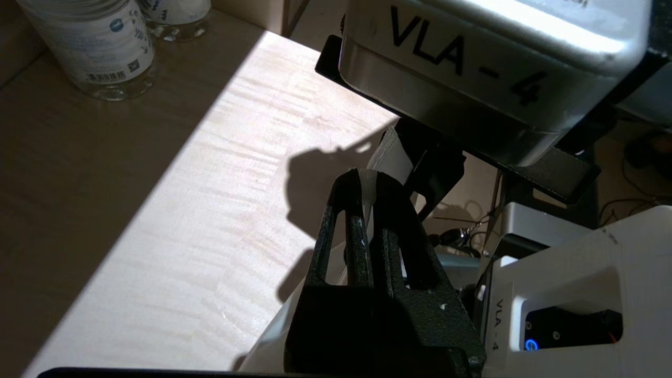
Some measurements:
How far is the spot at pixel <317, 87> from me, looking through this camera? Give it in mm. Tell me briefly. About 335mm from the camera.
How far is the spot at pixel <55, 226> from where the picture was taken? Give it in mm. Tell me briefly. 233mm or so.
Depth to the thin white sheet at <387, 155>, please. Give it in mm. Tell me briefly. Roughly 133mm.
For this image, determine the depth of the spot at pixel <250, 89>. Give it in mm. Tell me briefly. About 317mm.
Tell me the distance from the camera to the bottles at <99, 48>. Give it in mm. Tell me briefly. Approximately 239mm.
Camera-to-spot at pixel <143, 164> range? Give it in mm. Tell me briefly. It's 265mm away.
depth of the spot at pixel <266, 267>
Give it in mm. Tell me briefly. Approximately 250mm.
